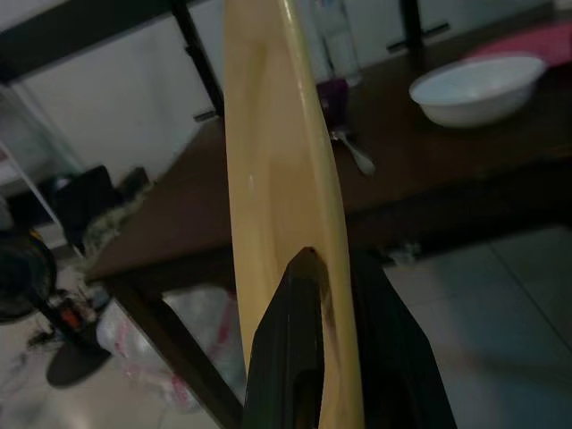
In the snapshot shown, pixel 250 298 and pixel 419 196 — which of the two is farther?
pixel 419 196

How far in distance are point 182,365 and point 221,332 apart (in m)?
0.461

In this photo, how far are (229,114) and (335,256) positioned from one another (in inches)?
5.57

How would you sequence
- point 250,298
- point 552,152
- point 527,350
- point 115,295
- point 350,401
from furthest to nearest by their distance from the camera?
1. point 527,350
2. point 115,295
3. point 552,152
4. point 250,298
5. point 350,401

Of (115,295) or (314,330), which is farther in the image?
(115,295)

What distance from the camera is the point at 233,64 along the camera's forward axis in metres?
0.174

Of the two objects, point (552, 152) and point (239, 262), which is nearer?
point (239, 262)

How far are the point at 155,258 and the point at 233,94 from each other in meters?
0.337

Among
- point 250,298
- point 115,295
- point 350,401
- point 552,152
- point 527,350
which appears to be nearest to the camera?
point 350,401

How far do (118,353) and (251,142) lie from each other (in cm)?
111.2

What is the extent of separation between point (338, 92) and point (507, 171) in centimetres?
29.4

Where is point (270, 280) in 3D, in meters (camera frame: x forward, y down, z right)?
(0.188, 0.036, -0.008)

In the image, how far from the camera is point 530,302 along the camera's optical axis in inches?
35.46

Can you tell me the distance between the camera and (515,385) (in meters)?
0.791

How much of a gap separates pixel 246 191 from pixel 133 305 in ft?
1.330

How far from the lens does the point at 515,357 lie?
2.703 feet

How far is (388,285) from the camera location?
0.081m

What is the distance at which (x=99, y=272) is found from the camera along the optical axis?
1.626 ft

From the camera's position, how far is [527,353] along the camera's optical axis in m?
0.822

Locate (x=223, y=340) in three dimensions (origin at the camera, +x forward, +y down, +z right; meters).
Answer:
(1.050, 0.379, -0.178)

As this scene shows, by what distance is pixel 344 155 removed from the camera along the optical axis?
19.71 inches

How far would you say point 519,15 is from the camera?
82.3 cm

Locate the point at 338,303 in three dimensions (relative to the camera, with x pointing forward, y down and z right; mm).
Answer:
(71, 18, 10)
